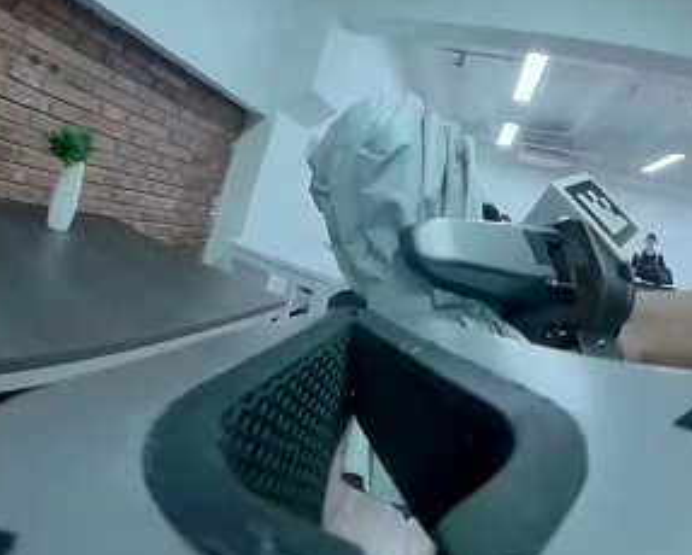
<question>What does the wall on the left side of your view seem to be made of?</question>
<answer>Brick</answer>
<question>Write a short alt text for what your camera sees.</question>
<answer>A tilted view past dark gripper jaws shows a person in pale clothing, another gripper-like device and a potted plant on a table.</answer>
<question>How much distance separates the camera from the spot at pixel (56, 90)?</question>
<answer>Roughly 0.910 m.</answer>
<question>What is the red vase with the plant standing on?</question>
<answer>A dark tabletop, but the vase is white.</answer>
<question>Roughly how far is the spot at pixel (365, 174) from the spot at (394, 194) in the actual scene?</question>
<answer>I'd say 0.019 m.</answer>
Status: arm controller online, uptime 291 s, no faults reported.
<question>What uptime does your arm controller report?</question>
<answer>291 s</answer>
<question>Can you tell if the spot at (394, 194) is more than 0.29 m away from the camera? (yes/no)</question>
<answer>no</answer>
